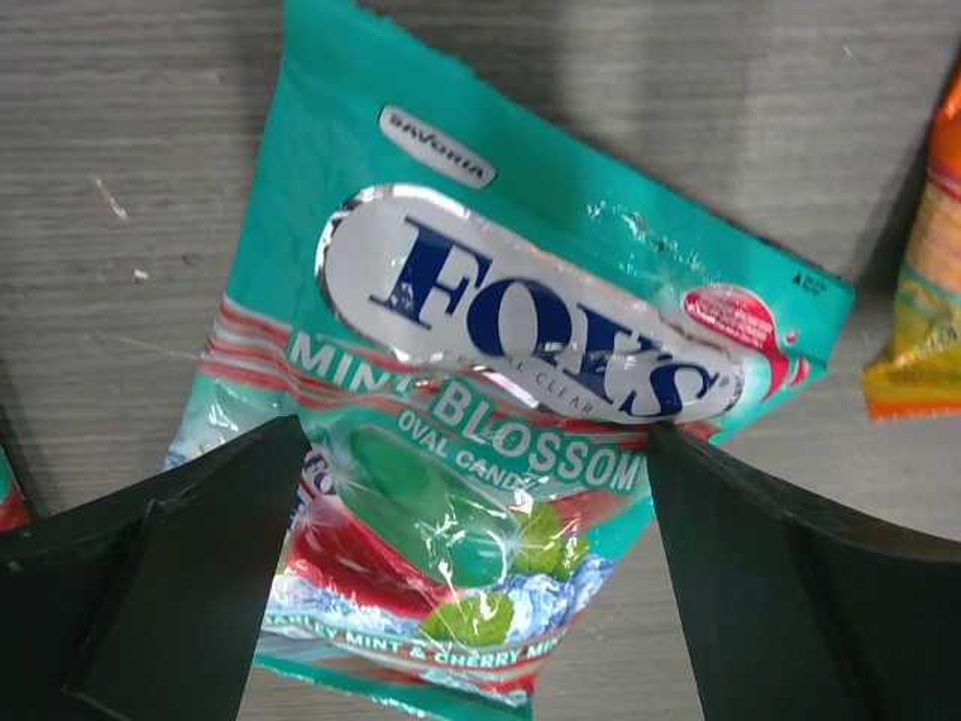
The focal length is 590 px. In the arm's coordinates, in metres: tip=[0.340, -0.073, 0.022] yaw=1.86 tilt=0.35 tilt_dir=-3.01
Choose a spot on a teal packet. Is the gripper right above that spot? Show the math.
Teal packet: at (496, 437)
Going straight down, the gripper lands at: (472, 430)
Gap right in the picture ≈ 0.005 m
Gap up in the picture ≈ 0.009 m
Picture right, in the arm's axes = (cos(yaw), sin(yaw)) = (cos(1.86), sin(1.86)) = (-0.285, 0.958)
Picture up, in the arm's axes = (-sin(yaw), cos(yaw)) = (-0.958, -0.285)
Move = gap right × picture right + gap up × picture up = 0.005 × (-0.285, 0.958) + 0.009 × (-0.958, -0.285) = (-0.010, 0.002) m
New position = tip + move = (0.340, -0.073) + (-0.010, 0.002) = (0.330, -0.071) m
Length of the move = √((-0.010)² + 0.002²) = 0.010 m
Lined up (within 0.02 m)? 0.010 < 0.02, so yes
